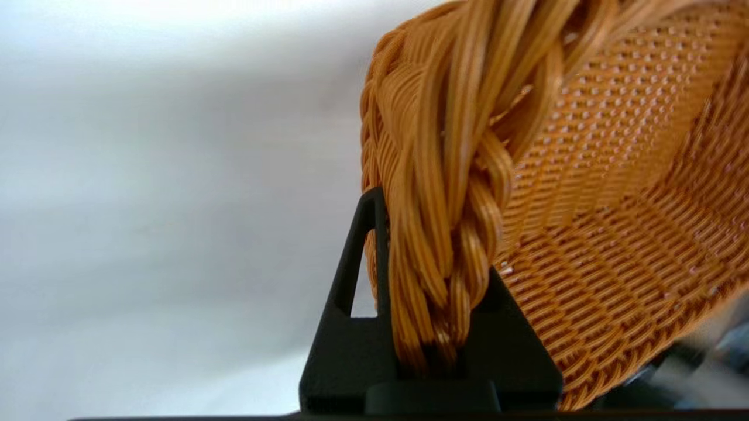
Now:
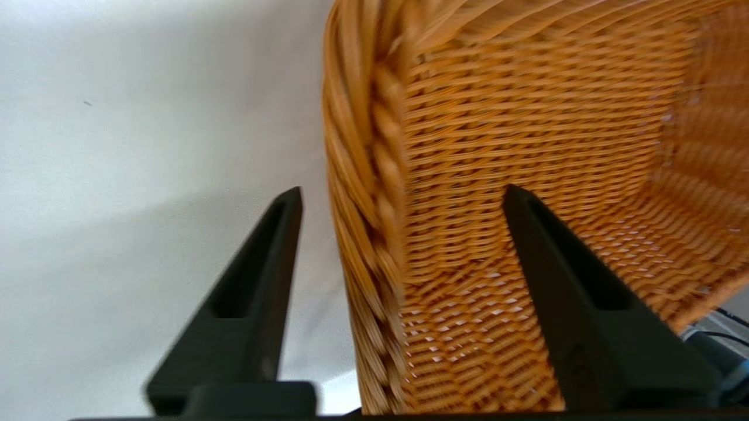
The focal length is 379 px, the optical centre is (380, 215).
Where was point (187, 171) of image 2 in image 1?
[290, 168]
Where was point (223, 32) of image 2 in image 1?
[331, 82]
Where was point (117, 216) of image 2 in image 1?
[241, 193]
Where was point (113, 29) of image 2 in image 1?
[271, 73]
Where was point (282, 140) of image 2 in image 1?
[352, 155]
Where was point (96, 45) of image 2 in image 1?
[260, 82]
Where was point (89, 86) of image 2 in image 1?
[249, 106]
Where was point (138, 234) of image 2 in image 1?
[249, 208]
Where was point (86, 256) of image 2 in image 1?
[215, 219]
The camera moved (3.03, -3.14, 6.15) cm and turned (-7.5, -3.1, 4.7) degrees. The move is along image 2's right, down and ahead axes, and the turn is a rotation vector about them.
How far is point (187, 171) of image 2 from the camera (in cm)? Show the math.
In image 1: (290, 168)
Lens distortion: small
With the camera's turn undone = (290, 168) rotated by (7.5, 3.1, -4.7) degrees = (304, 124)
Shift in x = 304 - 187 = 117 px
Pixels from centre = 304 - 380 = -76 px
Depth = (focal length × move right - pixels from centre × move ahead) / shift = (379 × 3.03 - (-76) × 6.15) / 117 = (1148.37 - (-467.4)) / 117 = 1615.77 / 117 = 13.8 cm
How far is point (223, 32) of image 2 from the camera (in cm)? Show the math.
In image 1: (331, 82)
Lens distortion: small
With the camera's turn undone = (331, 82) rotated by (7.5, 3.1, -4.7) degrees = (336, 28)
Shift in x = 336 - 223 = 113 px
Pixels from centre = 336 - 380 = -44 px
Depth = (focal length × move right - pixels from centre × move ahead) / shift = (379 × 3.03 - (-44) × 6.15) / 113 = (1148.37 - (-270.6)) / 113 = 1418.97 / 113 = 12.6 cm
